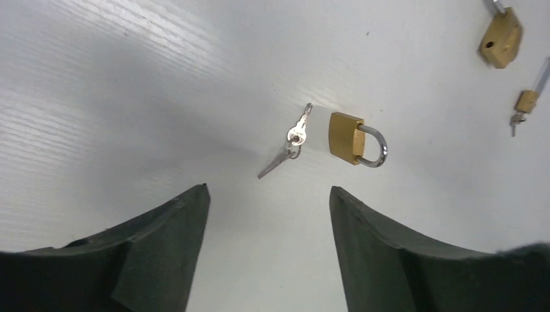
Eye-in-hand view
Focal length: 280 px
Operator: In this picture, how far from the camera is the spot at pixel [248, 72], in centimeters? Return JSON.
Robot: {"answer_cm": 19.0}
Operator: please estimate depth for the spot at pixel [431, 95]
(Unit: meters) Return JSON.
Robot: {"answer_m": 0.284}
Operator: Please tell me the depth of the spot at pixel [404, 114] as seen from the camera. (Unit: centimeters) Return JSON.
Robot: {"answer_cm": 27.5}
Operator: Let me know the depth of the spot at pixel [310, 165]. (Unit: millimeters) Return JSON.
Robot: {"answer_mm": 242}
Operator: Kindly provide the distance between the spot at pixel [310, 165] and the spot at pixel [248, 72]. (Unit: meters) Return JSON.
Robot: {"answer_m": 0.095}
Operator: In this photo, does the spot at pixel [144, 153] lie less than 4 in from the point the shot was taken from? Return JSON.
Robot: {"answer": false}
